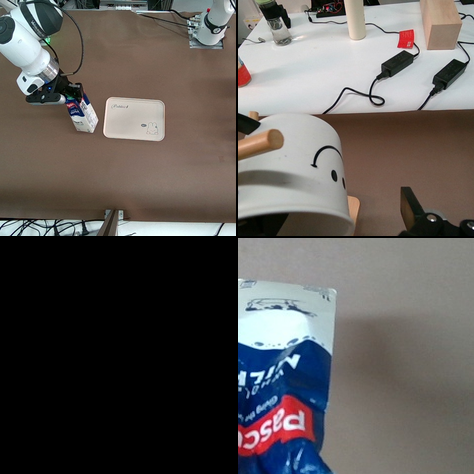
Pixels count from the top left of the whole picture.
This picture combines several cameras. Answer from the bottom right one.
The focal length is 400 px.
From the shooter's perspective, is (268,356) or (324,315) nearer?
(268,356)

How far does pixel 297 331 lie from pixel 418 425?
0.985 feet

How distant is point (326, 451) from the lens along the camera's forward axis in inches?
18.46

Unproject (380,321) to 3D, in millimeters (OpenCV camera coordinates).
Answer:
(25, -38, 444)

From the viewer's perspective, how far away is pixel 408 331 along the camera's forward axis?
1.449 ft

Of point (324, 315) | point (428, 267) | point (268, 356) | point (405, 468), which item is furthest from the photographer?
point (405, 468)

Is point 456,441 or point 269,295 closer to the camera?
point 269,295

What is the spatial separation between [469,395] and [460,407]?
1.6 cm

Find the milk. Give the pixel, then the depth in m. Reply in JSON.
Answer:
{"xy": [254, 395], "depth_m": 0.149}

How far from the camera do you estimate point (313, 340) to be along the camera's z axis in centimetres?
17.4

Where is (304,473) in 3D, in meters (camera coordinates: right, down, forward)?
(-0.016, 0.036, 0.122)

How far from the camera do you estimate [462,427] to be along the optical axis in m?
0.449

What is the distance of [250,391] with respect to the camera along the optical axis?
0.151m

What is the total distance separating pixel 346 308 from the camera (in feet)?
1.461

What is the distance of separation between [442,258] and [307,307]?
0.263 m

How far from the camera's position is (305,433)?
130 mm

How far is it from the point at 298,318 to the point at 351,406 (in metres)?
0.282

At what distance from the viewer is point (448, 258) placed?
0.428m
